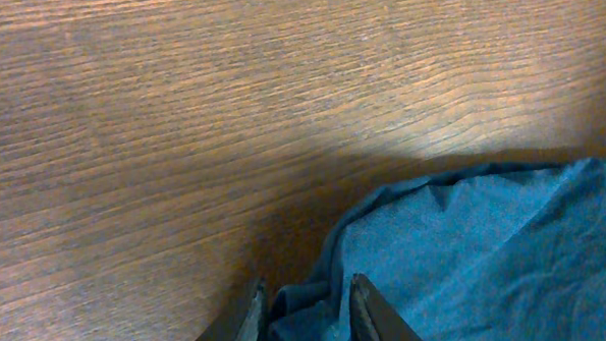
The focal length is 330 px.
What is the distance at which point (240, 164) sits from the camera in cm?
15.8

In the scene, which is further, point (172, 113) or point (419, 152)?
point (419, 152)

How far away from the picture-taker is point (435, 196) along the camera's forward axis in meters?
0.180

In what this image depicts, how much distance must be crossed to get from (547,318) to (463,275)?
78 millimetres

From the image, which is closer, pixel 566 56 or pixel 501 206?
pixel 501 206

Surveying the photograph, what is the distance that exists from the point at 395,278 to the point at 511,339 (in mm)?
99

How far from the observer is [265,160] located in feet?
0.528

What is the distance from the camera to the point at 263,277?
6.32 inches

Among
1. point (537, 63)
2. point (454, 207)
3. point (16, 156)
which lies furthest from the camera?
point (537, 63)

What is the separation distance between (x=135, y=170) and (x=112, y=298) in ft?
0.183

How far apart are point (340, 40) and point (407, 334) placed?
0.149 meters

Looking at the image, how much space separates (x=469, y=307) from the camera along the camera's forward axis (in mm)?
193

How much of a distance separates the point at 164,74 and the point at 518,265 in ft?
0.756

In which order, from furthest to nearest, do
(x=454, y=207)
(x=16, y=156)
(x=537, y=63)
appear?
(x=537, y=63), (x=454, y=207), (x=16, y=156)

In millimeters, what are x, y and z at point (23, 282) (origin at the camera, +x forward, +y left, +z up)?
(133, 112, -45)

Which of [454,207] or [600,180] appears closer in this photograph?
[454,207]

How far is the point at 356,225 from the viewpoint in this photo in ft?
0.546

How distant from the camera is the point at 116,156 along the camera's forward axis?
143mm

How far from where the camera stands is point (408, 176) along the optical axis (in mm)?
184

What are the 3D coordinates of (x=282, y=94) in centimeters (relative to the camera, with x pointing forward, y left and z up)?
(16.4, 1.0, 3.7)

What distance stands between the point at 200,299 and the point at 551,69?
10.09 inches

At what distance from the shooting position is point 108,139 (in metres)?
0.142

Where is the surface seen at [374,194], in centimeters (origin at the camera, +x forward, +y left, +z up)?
(17.6, -3.8, -1.3)
